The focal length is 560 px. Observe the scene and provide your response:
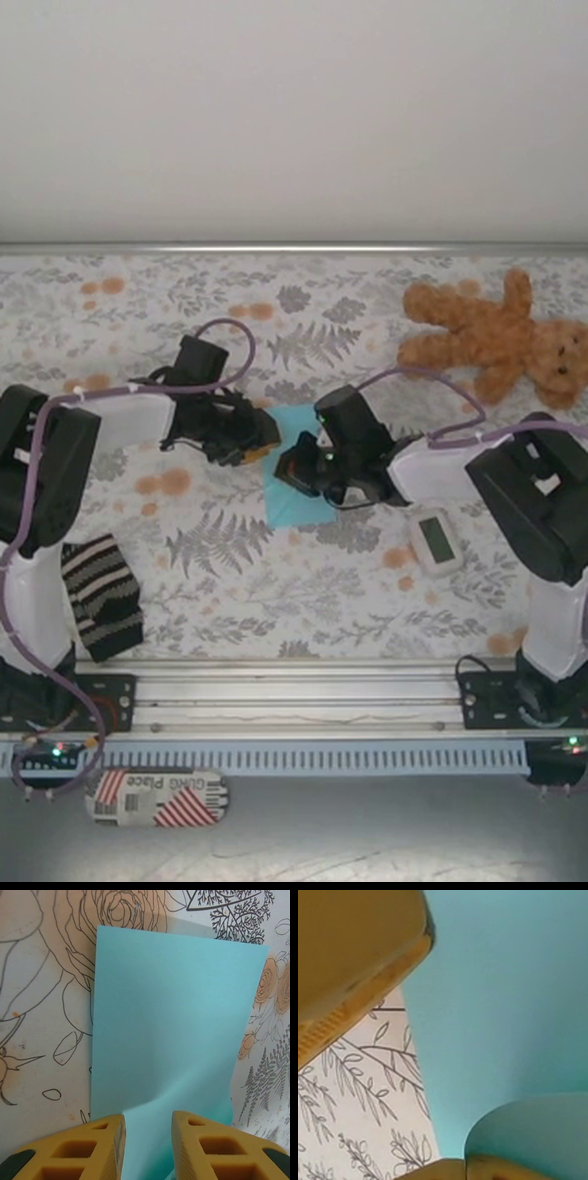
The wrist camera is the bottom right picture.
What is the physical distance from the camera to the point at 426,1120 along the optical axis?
121 mm

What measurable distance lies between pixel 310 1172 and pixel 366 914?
125mm

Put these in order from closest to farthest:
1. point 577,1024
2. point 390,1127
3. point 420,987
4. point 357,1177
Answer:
1. point 577,1024
2. point 420,987
3. point 390,1127
4. point 357,1177

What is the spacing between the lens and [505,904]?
8.7cm

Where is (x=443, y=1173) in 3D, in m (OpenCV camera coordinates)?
(0.000, 0.021, 0.086)

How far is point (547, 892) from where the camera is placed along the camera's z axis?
0.080 metres

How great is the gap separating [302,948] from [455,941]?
39 millimetres

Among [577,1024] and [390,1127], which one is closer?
[577,1024]

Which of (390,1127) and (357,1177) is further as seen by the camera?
(357,1177)

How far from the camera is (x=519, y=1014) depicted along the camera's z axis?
0.299 ft

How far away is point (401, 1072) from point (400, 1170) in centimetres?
2.7

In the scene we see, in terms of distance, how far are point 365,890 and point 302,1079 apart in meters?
0.101

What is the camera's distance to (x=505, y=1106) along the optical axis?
0.307 feet

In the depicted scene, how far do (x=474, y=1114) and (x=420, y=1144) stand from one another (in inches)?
0.89

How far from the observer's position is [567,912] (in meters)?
0.078

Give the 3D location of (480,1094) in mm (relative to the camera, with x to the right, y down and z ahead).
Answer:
(7, 11, 105)

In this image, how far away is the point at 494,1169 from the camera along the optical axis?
8.8cm

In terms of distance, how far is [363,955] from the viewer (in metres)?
0.071

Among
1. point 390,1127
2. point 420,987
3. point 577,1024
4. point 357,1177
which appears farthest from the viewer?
point 357,1177

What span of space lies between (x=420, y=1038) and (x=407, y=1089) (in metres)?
0.015

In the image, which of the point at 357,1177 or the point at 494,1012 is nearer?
the point at 494,1012

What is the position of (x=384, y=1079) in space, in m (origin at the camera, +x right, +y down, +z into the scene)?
(-0.013, 0.010, 0.129)

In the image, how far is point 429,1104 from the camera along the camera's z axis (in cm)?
11.8
